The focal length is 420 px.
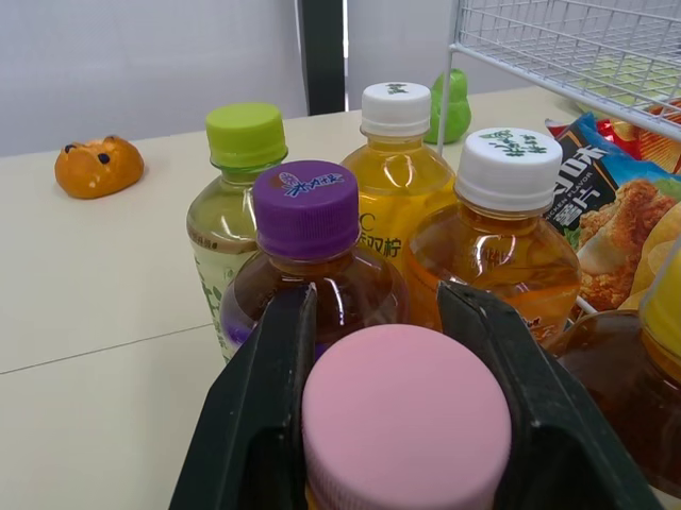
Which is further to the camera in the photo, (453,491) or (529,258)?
(529,258)

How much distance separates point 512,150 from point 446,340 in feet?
0.254

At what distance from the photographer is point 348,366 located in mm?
68

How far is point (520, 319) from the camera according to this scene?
0.252 ft

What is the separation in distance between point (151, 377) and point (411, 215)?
19.0 cm

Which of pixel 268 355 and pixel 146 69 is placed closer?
pixel 268 355

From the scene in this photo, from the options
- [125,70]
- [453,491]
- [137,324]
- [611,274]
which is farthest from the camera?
[125,70]

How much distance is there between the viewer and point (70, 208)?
1.411 feet

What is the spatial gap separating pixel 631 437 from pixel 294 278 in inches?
3.64

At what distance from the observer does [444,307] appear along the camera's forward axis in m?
0.094

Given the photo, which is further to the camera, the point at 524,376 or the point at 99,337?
the point at 99,337

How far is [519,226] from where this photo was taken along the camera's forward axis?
5.28 inches

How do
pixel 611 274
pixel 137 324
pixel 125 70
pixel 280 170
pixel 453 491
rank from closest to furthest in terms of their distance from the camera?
pixel 453 491 → pixel 280 170 → pixel 611 274 → pixel 137 324 → pixel 125 70

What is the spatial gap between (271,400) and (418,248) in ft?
0.339

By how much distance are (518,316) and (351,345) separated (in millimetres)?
32

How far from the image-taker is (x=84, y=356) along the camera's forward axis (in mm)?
275

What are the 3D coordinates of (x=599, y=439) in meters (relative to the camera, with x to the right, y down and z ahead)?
(0.035, 0.025, 0.056)

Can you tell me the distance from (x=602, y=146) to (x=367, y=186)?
0.525 feet

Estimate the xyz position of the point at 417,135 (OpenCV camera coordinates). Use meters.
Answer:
(0.032, -0.051, 0.177)

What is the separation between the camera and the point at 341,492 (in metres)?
0.055

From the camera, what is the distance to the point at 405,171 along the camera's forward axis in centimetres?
18.3

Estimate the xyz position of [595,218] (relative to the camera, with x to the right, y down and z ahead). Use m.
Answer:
(0.139, -0.020, 0.226)

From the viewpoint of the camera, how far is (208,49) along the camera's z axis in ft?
2.165
